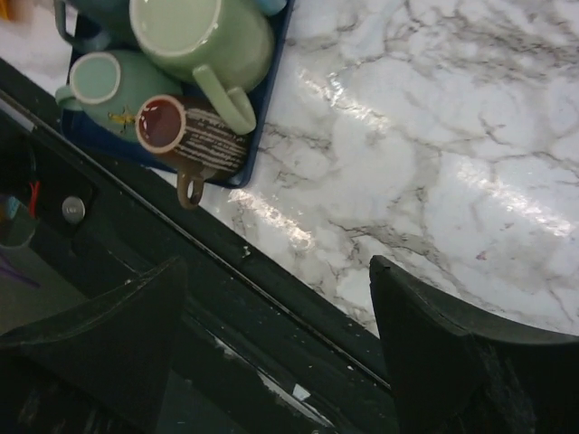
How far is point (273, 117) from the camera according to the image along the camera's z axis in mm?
320

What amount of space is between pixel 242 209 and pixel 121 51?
169 millimetres

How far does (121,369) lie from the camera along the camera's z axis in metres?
0.09

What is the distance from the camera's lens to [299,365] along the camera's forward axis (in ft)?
1.10

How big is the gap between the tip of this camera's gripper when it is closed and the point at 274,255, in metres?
0.18

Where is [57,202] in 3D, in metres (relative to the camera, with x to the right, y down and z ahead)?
(-0.256, -0.017, 0.384)

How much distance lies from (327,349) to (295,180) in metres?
0.16

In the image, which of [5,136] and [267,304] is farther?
[5,136]

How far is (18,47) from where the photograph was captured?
0.39m

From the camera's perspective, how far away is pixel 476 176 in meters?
0.28

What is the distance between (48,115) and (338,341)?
39.2 centimetres

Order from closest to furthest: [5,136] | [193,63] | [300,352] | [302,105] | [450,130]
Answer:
[193,63], [450,130], [302,105], [300,352], [5,136]

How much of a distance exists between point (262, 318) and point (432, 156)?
0.693ft

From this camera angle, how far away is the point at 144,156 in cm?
35.2

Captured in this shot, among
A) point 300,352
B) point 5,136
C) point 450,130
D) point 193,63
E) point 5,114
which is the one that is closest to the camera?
point 193,63

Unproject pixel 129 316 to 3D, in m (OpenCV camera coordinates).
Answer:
(-0.044, 0.026, 0.096)

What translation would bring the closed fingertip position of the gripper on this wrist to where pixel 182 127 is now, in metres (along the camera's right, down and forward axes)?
(-0.070, -0.084, 0.098)

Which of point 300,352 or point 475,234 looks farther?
point 300,352

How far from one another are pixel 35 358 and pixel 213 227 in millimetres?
290

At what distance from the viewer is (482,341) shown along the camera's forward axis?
6.2 centimetres

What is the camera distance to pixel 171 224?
361mm

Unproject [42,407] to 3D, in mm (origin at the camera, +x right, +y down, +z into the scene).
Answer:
(-45, 34, 64)

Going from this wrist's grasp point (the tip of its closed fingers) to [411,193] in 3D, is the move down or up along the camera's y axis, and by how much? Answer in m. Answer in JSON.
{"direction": "up", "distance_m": 0.041}

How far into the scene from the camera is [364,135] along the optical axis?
0.30 metres

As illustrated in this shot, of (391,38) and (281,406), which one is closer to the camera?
(391,38)

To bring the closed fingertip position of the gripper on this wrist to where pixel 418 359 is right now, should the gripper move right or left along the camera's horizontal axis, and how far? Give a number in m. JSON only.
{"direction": "right", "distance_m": 0.039}

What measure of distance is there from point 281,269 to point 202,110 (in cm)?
15.7
